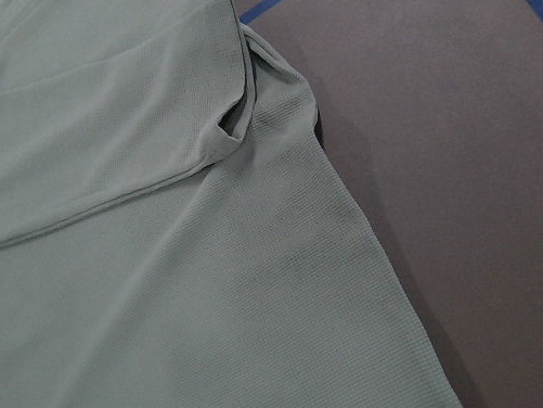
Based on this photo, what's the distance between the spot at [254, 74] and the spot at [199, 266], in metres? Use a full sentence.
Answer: distance from the spot at [254, 74] to the spot at [199, 266] is roughly 0.141 metres
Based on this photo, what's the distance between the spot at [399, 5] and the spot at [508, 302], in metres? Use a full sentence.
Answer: distance from the spot at [399, 5] to the spot at [508, 302] is roughly 0.194 metres
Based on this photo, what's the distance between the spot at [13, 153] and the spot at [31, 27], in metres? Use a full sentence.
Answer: distance from the spot at [13, 153] to the spot at [31, 27] is roughly 0.132 metres
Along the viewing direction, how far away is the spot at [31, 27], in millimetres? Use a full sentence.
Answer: The z-distance from the camera to the spot at [31, 27] is 482 millimetres.
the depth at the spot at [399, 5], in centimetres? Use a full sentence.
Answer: The range from the camera to the spot at [399, 5] is 32.4 centimetres.
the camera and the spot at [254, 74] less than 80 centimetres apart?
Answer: Yes.
